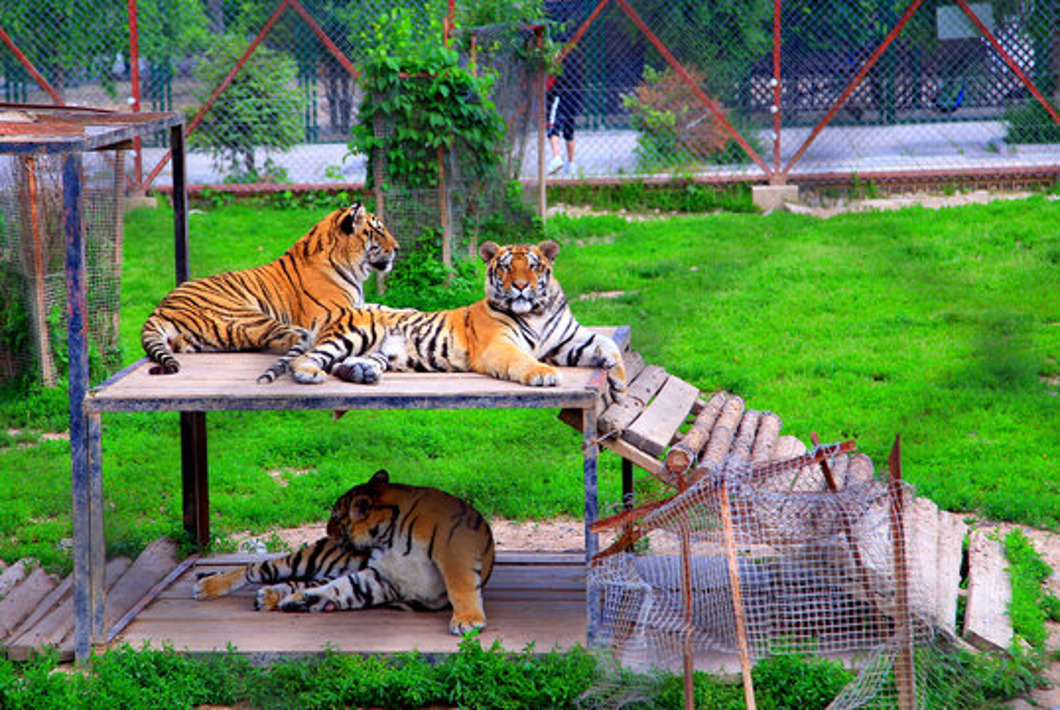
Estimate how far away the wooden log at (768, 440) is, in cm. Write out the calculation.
Edge pixels: (772, 412), (759, 463)
Actual span ≈ 23.5 cm
Span in the image = √((772 − 759)² + (463 − 412)²) = 53 px
Focal length ≈ 2470 px
Depth = focal length × actual span / span in the image = 2470 × 23.5 / 53 = 1095.2 cm
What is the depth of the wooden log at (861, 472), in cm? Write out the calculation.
Edge pixels: (859, 453), (859, 485)
Actual span ≈ 14.4 cm
Span in the image = 485 − 453 = 32 px
Depth = focal length × actual span / span in the image = 2470 × 14.4 / 32 = 1111.5 cm
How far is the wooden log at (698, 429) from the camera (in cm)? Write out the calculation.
Edge pixels: (725, 393), (670, 472)
Actual span ≈ 40.1 cm
Span in the image = √((725 − 670)² + (472 − 393)²) = 96 px
Depth = focal length × actual span / span in the image = 2470 × 40.1 / 96 = 1031.7 cm
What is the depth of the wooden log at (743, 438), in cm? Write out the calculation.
Edge pixels: (751, 409), (739, 461)
Actual span ≈ 24.2 cm
Span in the image = √((751 − 739)² + (461 − 409)²) = 53 px
Depth = focal length × actual span / span in the image = 2470 × 24.2 / 53 = 1127.8 cm
